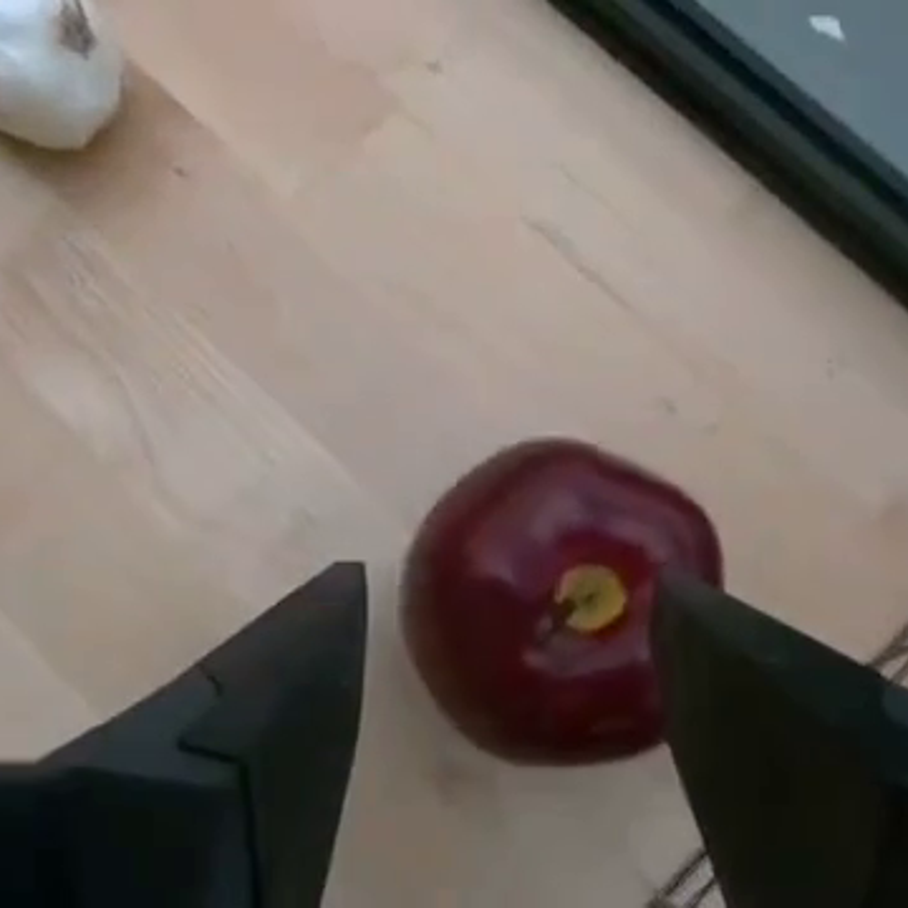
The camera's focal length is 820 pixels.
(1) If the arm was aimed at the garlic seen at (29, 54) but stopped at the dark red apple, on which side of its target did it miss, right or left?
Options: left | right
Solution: right
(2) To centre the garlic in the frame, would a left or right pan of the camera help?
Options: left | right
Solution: left
